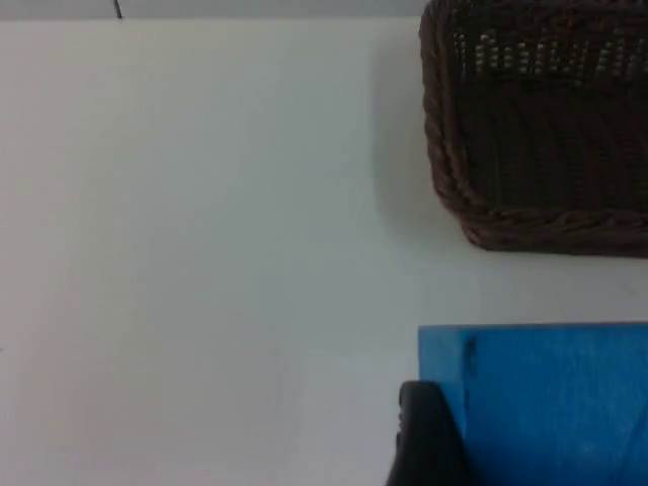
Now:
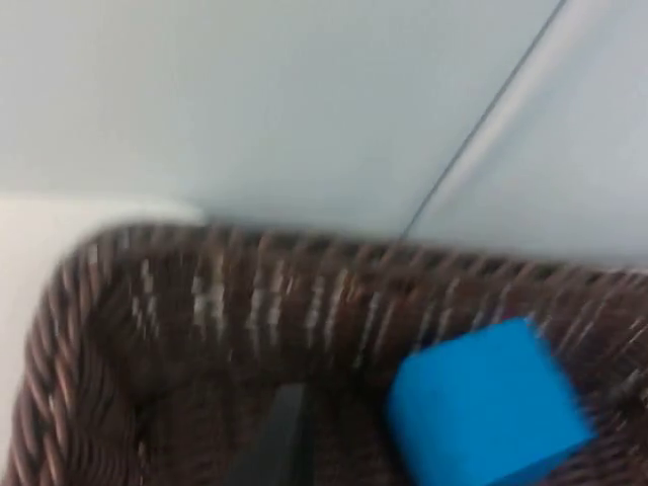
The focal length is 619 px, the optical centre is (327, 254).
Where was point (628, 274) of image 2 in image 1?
out of view
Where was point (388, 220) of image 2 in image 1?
hidden
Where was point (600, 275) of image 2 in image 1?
out of view
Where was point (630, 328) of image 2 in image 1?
out of view
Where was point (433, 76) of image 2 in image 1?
out of view
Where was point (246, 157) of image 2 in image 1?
out of view
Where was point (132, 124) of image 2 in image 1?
out of view
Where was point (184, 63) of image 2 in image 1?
out of view
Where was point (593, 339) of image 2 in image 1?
out of view
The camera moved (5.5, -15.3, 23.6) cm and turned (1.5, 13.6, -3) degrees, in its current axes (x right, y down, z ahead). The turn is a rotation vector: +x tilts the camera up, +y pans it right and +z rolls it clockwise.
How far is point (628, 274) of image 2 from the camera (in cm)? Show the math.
Match in image 1: out of view, so can't triangulate
Estimated depth ≈ 26.3 cm
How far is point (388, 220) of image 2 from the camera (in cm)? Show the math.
Match in image 1: hidden, so can't triangulate
Estimated depth ≈ 34.3 cm
